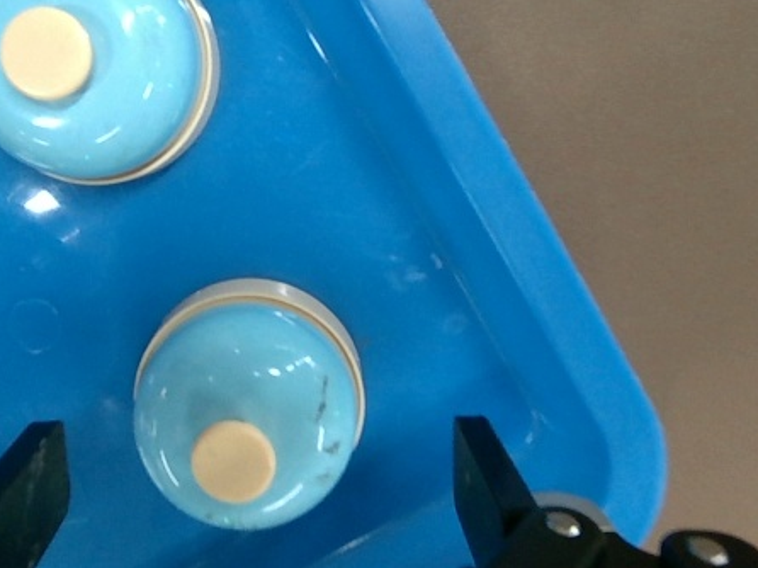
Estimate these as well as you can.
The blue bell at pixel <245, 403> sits 1.1 centimetres from the gripper's fingertips.
